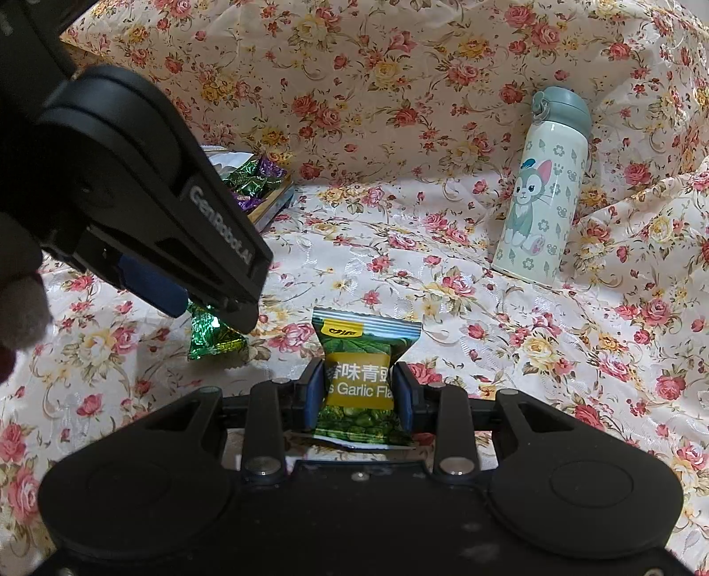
The range from the camera to the green pea snack packet at pixel [359, 377] is 12.5 centimeters.
The range from the camera to the bottle at pixel [541, 195] is 25.1 centimeters.
The range from the camera to the point at [408, 256] is 26.8 centimeters.
The range from the camera to the point at [499, 349] is 19.8 centimeters.
The range from the camera to the point at [270, 126] is 34.2 centimeters.
The range from the camera to the point at [517, 58] is 23.1 centimeters.
The 3D distance between the bottle at pixel [541, 195] and the green pea snack packet at pixel [359, 377] comes to 23.3 centimeters.
